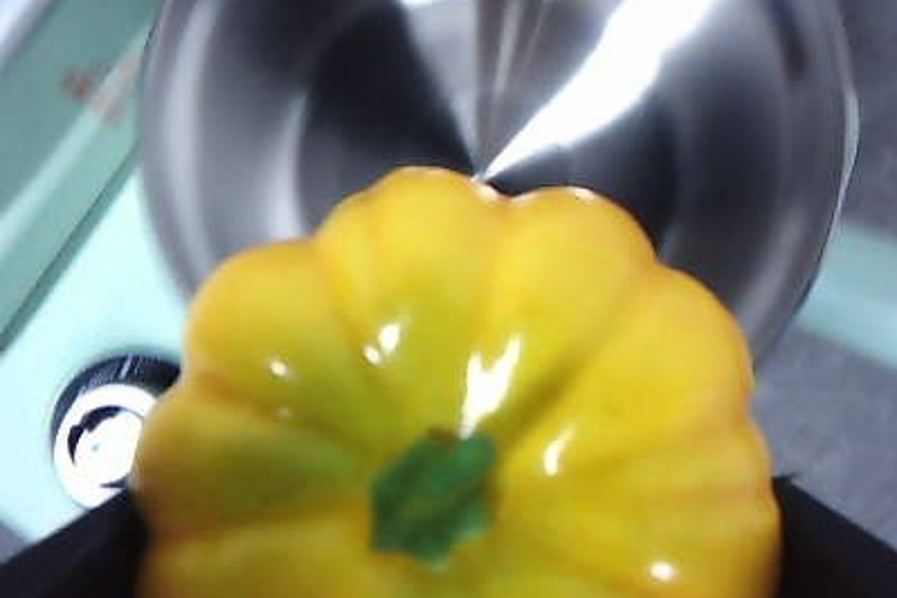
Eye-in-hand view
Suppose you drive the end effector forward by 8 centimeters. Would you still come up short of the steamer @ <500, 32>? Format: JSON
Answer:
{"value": true}
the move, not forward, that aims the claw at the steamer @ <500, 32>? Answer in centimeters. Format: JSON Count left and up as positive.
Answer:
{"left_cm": -1.3, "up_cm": 3.6}
